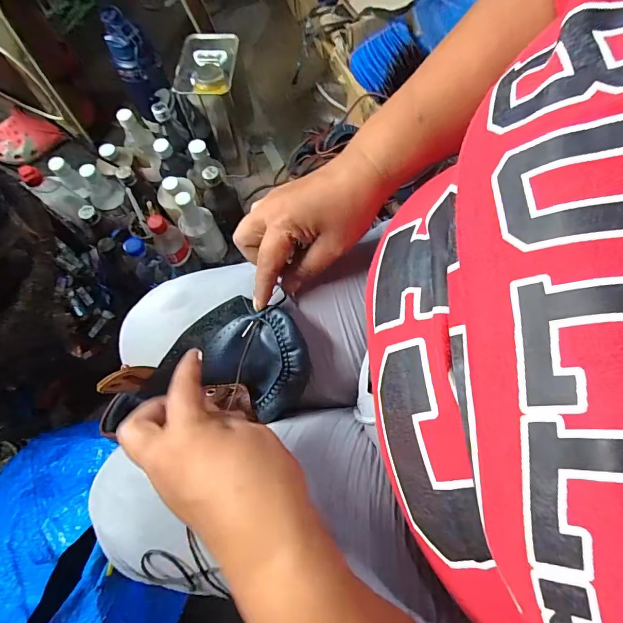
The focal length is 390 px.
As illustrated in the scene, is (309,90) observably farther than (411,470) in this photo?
Yes

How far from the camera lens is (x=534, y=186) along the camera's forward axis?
14.4 centimetres

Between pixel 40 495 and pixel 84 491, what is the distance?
6.0 centimetres

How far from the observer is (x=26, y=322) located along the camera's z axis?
0.522 meters

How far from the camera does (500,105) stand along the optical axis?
0.170 metres

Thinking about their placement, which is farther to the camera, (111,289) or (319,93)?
(319,93)

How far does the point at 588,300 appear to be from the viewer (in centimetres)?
12.6

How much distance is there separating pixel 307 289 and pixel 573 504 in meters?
0.244

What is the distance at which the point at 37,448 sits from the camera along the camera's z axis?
0.542 meters

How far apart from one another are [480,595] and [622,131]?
0.678 ft

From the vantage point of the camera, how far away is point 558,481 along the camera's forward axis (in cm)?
12.4

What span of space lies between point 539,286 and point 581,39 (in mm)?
90

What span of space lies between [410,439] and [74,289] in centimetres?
73.9

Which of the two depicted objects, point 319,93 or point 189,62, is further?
point 319,93

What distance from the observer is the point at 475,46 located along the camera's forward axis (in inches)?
10.67

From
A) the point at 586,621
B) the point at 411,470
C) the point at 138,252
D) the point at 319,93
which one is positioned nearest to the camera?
the point at 586,621

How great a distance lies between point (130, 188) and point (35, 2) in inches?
34.49

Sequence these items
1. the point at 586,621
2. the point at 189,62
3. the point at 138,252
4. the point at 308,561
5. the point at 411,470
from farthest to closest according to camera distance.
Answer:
the point at 189,62 > the point at 138,252 > the point at 411,470 > the point at 308,561 > the point at 586,621

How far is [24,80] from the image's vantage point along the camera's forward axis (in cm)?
83.8

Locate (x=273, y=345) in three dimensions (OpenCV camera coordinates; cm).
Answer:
(-3.1, 2.7, 32.1)

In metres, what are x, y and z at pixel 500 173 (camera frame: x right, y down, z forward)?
(0.075, -0.055, 0.157)

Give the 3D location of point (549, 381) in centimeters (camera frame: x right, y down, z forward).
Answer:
(7.9, 2.3, 13.1)

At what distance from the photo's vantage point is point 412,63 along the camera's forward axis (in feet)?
2.223
